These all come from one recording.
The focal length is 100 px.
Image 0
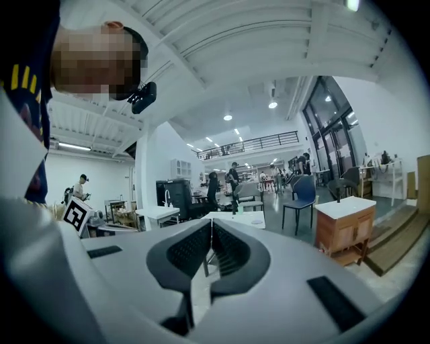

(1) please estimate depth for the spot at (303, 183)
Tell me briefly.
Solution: It's 1.36 metres away.
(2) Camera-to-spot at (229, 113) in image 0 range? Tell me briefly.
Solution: Roughly 6.24 metres from the viewpoint.
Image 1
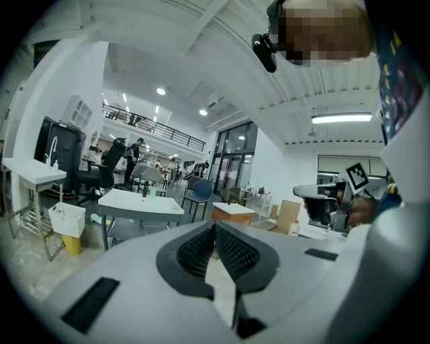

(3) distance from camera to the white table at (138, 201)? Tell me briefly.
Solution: 0.79 metres.
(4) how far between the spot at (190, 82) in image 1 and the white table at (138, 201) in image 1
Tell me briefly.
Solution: Close to 6.22 metres.
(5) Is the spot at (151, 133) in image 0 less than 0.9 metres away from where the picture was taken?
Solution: no
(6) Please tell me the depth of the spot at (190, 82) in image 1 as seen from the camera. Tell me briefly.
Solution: 4.34 metres, roughly.
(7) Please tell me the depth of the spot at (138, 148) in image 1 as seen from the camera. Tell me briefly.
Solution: Looks like 2.87 metres.
